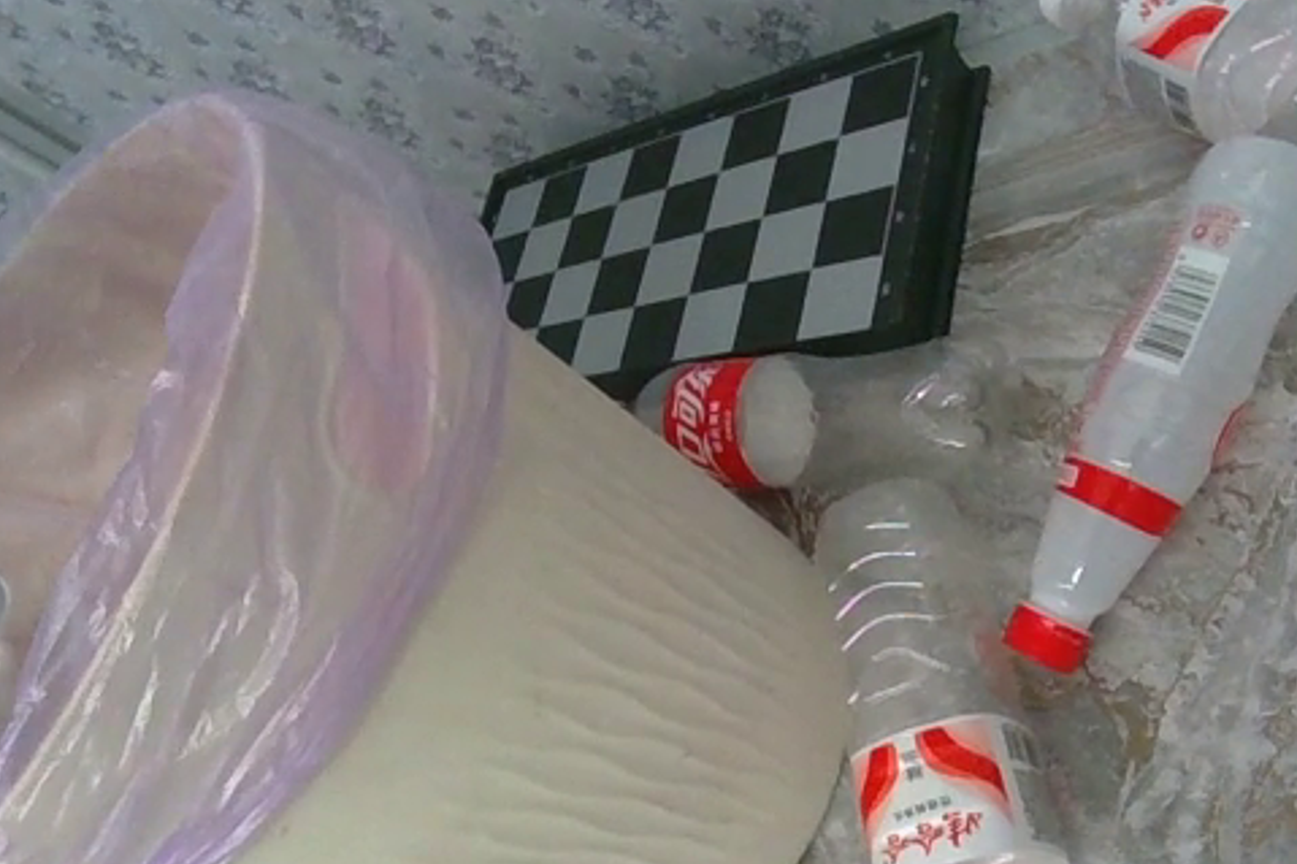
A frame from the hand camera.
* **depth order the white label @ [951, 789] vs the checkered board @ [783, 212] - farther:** checkered board
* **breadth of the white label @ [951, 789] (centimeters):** 6.2
